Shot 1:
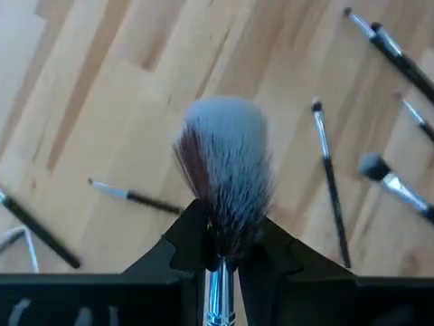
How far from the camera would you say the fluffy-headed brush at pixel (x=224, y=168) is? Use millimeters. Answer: About 78 millimeters.
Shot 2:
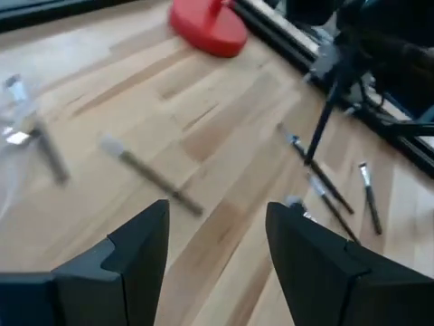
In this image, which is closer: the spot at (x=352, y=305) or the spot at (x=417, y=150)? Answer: The spot at (x=352, y=305) is the nearer one.
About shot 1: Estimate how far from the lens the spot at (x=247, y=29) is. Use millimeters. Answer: 266 millimeters, roughly.
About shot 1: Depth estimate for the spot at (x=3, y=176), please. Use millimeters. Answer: Depth: 232 millimeters.
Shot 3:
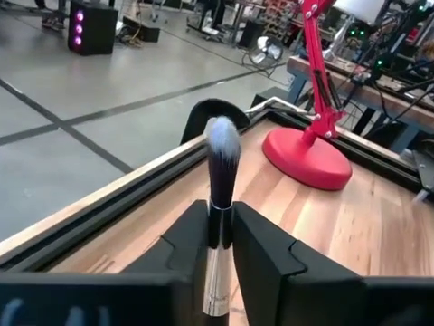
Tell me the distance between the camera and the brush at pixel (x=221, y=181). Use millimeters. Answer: Close to 94 millimeters.
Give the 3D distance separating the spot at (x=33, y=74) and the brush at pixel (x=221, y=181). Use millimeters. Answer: I'd say 2844 millimeters.
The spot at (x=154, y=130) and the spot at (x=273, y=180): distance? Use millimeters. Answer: The distance is about 1900 millimeters.
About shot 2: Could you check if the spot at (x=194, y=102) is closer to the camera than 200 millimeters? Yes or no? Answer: no
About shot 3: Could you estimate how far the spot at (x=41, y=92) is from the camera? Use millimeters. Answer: The camera is 2164 millimeters from the spot at (x=41, y=92).
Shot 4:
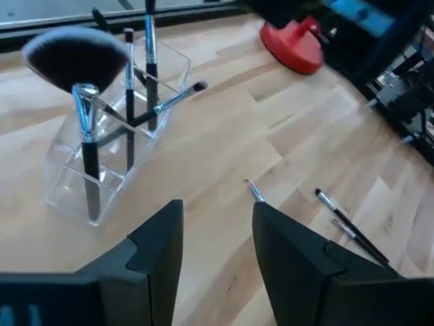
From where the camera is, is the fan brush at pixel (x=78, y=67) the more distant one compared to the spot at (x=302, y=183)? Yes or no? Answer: no
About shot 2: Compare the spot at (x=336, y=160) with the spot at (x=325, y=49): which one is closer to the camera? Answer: The spot at (x=336, y=160) is closest.
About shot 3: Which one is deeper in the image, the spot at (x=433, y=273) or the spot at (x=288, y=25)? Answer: The spot at (x=288, y=25) is further away.
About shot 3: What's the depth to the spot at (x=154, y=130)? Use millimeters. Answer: About 2219 millimeters.
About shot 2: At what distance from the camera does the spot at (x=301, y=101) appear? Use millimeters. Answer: Maybe 545 millimeters.
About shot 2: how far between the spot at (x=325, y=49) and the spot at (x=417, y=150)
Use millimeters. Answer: It comes to 284 millimeters.
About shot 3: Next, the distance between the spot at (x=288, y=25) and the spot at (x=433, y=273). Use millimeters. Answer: It's about 5633 millimeters.
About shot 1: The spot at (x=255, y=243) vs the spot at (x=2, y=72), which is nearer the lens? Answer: The closer one is the spot at (x=255, y=243).
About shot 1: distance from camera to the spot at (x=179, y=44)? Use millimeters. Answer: Roughly 257 millimeters.
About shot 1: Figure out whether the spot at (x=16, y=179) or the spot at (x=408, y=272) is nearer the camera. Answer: The spot at (x=16, y=179), I think.
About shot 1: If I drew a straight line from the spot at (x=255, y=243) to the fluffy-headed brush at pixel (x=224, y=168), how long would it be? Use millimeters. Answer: Straight line: 22 millimeters.
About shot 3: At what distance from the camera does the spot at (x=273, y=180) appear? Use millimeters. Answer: Maybe 424 millimeters.
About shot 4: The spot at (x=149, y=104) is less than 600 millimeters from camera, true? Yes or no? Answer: yes
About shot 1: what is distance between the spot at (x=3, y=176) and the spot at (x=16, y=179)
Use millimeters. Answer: roughly 11 millimeters
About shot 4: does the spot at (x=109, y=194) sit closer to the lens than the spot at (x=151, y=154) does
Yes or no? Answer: yes
